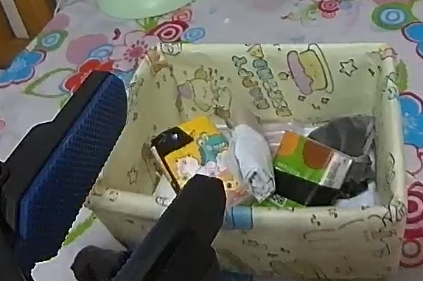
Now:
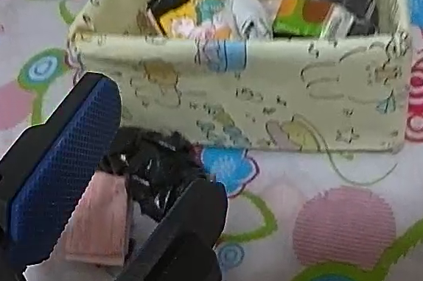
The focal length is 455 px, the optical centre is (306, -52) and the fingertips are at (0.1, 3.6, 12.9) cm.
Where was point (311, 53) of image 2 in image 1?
[313, 222]
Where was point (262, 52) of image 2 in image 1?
[268, 220]
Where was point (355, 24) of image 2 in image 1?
[353, 163]
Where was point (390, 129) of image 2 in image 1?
[384, 266]
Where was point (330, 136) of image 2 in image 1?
[329, 270]
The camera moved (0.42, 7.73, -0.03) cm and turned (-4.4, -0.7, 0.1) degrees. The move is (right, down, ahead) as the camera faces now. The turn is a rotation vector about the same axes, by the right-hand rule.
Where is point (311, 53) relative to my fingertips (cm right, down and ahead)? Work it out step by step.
Match in image 1: (313, 222)
Lens distortion: too large to triangulate
Depth by eye ≈ 21.8 cm
Right of the camera = (x - centre x) × depth / focal length = (311 - 306) × 21.8 / 455 = 0.2 cm
Down from the camera = (y - centre y) × depth / focal length = (53 - (-52)) × 21.8 / 455 = 5.0 cm
From the fingertips = (right, down, depth) - fingertips = (0.2, 5.0, 21.8) - (0.1, 3.6, 12.9) = (0.1, 1.4, 8.9) cm
Between the fingers? no
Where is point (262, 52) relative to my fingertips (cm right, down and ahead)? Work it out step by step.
Match in image 1: (268, 220)
Lens distortion: too large to triangulate
Depth by eye ≈ 22.0 cm
Right of the camera = (x - centre x) × depth / focal length = (262 - 306) × 22.0 / 455 = -2.1 cm
Down from the camera = (y - centre y) × depth / focal length = (52 - (-52)) × 22.0 / 455 = 5.0 cm
From the fingertips = (right, down, depth) - fingertips = (-2.1, 5.0, 22.0) - (0.1, 3.6, 12.9) = (-2.2, 1.4, 9.1) cm
Between the fingers? no
